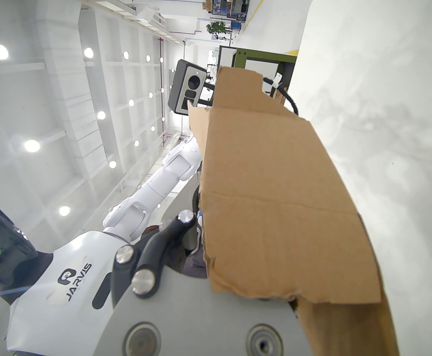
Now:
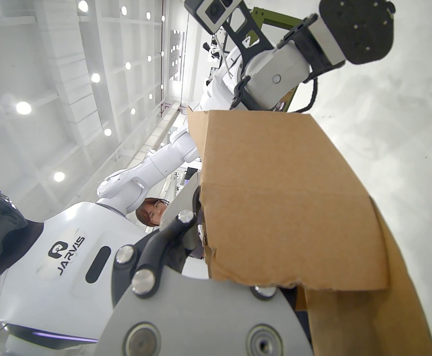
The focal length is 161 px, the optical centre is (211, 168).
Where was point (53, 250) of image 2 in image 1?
[62, 277]
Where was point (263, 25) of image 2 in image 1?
[247, 61]
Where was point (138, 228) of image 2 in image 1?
hidden
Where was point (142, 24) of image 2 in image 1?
[143, 65]
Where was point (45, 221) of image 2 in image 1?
[54, 251]
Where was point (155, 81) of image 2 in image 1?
[157, 114]
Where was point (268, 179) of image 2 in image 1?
moved
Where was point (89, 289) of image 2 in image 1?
[95, 315]
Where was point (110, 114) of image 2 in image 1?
[115, 148]
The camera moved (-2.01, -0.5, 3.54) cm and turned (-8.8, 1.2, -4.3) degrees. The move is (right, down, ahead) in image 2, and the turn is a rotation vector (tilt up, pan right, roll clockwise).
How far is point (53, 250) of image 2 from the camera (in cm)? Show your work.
Match in image 1: (62, 277)
Lens distortion: too large to triangulate
Depth by eye: about 27.3 cm
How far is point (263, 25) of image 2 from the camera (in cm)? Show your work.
Match in image 1: (247, 61)
Lens distortion: too large to triangulate
Depth by eye: about 64.8 cm
